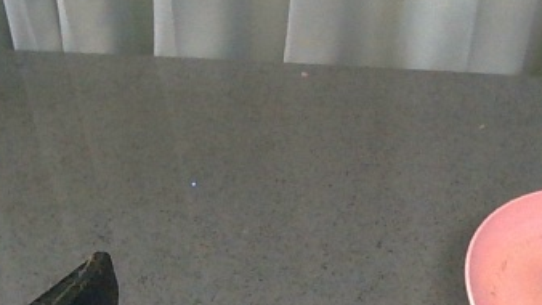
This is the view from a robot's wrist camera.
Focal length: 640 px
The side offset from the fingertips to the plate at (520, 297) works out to 13.0 cm right.
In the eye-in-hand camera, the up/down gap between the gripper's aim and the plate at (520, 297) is 22.6 cm down.
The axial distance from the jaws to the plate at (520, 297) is 23.4 cm.
